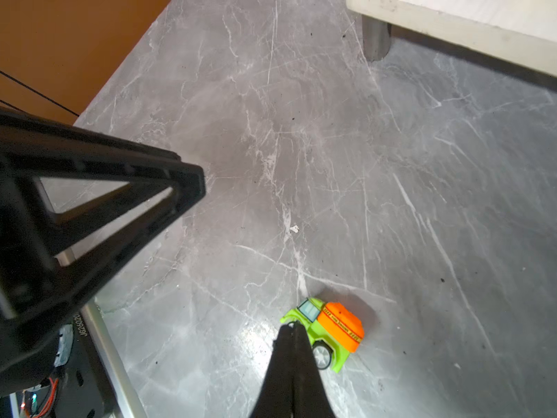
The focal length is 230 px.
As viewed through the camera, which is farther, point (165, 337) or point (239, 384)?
point (165, 337)

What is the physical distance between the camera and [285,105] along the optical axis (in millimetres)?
241

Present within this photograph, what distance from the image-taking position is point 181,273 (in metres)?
0.237

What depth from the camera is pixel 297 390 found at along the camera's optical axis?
0.064 meters

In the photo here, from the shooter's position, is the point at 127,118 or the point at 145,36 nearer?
the point at 127,118

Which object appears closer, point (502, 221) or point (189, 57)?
point (502, 221)

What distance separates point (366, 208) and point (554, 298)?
0.390ft

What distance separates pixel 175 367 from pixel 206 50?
1.121ft

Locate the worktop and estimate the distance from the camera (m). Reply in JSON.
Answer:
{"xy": [472, 217], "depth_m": 0.155}

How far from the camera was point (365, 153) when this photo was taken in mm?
196

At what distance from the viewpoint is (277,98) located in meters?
0.247

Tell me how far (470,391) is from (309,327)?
0.330ft

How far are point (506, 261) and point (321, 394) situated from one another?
159 mm

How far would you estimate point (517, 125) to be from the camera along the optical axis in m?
0.157

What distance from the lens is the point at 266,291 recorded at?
200mm

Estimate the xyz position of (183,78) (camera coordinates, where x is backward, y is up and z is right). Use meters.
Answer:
(-0.315, 0.163, -0.125)

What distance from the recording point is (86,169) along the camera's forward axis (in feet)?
0.253

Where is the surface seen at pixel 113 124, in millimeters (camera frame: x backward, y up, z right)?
(-348, 114, -236)

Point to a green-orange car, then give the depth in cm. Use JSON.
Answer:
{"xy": [330, 331], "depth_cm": 15.0}
